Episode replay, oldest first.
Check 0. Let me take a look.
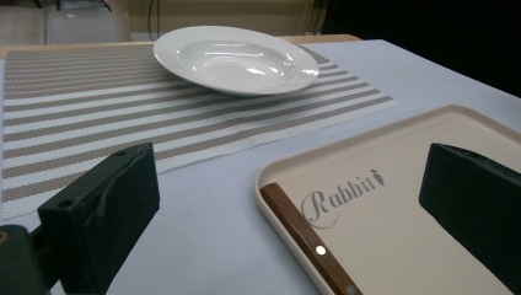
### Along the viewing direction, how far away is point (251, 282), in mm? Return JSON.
{"estimate_mm": 160}

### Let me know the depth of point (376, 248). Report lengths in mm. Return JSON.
{"estimate_mm": 192}

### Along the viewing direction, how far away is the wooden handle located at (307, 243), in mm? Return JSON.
{"estimate_mm": 171}

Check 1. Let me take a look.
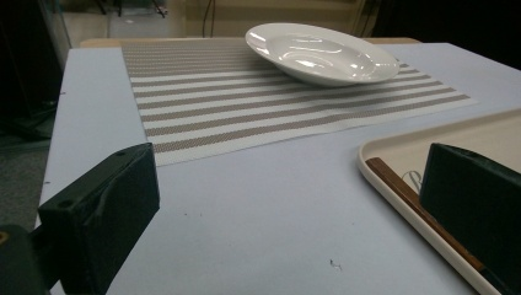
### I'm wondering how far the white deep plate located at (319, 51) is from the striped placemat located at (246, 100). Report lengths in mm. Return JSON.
{"estimate_mm": 199}

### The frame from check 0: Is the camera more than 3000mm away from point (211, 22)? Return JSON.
{"estimate": false}

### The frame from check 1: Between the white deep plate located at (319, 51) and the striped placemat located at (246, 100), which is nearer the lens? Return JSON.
{"estimate": "striped placemat"}

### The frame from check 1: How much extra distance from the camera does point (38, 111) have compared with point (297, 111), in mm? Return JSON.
{"estimate_mm": 885}

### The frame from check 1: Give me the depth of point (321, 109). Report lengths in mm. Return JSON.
{"estimate_mm": 303}

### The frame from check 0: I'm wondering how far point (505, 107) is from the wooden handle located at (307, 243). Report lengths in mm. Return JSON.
{"estimate_mm": 502}

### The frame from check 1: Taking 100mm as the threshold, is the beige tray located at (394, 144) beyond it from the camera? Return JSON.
{"estimate": true}

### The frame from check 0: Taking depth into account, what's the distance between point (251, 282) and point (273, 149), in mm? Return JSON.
{"estimate_mm": 131}

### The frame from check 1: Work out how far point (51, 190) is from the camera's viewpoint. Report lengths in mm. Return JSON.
{"estimate_mm": 168}

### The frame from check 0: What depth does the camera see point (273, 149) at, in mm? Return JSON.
{"estimate_mm": 263}

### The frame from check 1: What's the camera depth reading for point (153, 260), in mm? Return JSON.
{"estimate_mm": 147}

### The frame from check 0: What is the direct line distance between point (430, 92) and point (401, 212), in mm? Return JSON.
{"estimate_mm": 327}

